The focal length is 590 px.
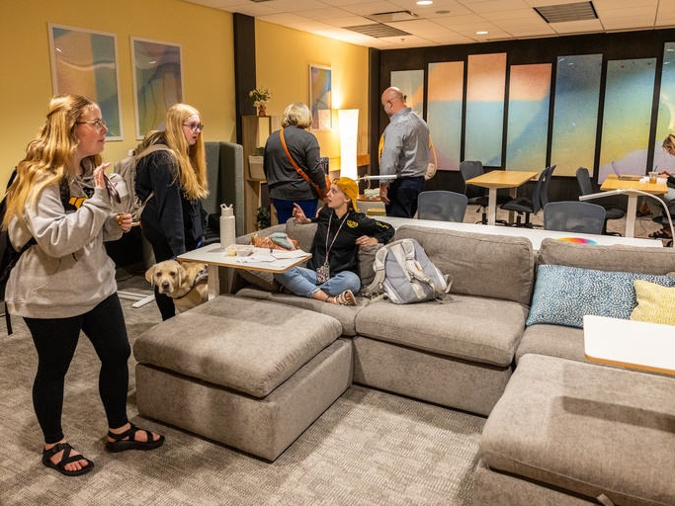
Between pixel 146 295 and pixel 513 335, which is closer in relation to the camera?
pixel 513 335

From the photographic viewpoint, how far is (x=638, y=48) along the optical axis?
8346 mm

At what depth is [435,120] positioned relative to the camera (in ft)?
32.0

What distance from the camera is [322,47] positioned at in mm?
8271

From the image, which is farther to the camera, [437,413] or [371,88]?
[371,88]

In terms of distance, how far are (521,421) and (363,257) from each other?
1.68 m

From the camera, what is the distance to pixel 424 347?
2974 millimetres

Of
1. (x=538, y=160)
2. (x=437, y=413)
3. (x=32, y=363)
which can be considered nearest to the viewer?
(x=437, y=413)

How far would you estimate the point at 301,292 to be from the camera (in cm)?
342

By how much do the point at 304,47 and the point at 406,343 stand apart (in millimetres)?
5834

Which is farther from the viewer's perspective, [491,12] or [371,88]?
[371,88]

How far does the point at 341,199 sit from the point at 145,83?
2918mm

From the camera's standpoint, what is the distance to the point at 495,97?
930 cm

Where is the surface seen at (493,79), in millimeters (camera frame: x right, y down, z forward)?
(2422, -2692, 9265)

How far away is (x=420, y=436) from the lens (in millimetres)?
2768

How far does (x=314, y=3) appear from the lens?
5.97 m

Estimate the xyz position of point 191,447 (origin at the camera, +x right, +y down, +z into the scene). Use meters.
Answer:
(-0.66, 0.88, 2.67)

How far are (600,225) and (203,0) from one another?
4.19 metres

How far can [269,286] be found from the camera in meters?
3.58

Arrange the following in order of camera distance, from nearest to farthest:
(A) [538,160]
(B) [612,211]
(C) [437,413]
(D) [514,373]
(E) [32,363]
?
(D) [514,373], (C) [437,413], (E) [32,363], (B) [612,211], (A) [538,160]

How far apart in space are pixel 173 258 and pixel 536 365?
202cm

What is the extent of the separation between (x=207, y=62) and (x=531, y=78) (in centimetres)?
519

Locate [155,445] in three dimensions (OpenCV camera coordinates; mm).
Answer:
(-815, 862, 2639)
